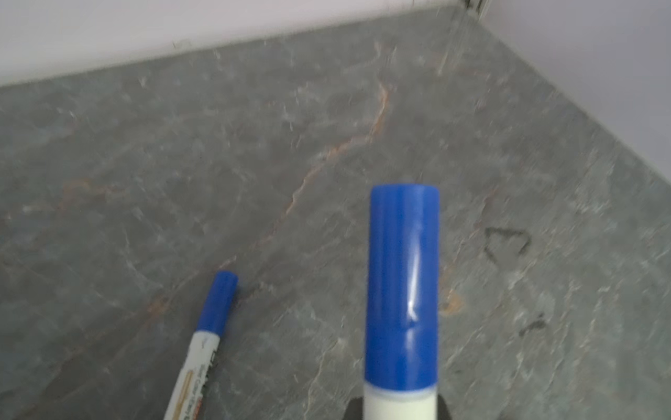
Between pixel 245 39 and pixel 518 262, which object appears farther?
pixel 245 39

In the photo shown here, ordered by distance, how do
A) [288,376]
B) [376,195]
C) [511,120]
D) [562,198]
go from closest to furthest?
[376,195]
[288,376]
[562,198]
[511,120]

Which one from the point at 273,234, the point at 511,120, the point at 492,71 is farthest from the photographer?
the point at 492,71

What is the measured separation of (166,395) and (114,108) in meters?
0.206

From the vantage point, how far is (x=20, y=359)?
198 mm

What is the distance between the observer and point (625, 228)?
29.0 cm

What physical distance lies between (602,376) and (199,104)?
1.172 ft

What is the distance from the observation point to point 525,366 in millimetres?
213

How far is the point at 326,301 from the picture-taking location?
227 millimetres

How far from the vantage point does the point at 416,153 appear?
1.015ft

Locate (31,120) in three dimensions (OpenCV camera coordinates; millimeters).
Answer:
(-207, -58, 282)

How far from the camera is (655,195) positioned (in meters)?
0.319

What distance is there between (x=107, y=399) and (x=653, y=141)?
1.819 ft

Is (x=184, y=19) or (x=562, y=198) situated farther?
(x=184, y=19)

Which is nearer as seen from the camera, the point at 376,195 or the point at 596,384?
the point at 376,195

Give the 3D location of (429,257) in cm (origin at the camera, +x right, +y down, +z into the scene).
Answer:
(1.7, 0.8, 6.1)

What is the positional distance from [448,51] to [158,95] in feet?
1.010

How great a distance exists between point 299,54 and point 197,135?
0.138 metres

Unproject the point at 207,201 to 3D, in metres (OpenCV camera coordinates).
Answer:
(-0.085, -0.005, 0.260)

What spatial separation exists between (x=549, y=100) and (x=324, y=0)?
0.927 ft

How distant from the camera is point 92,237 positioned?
23.7 centimetres

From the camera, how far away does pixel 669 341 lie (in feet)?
0.761

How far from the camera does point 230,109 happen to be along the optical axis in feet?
1.020
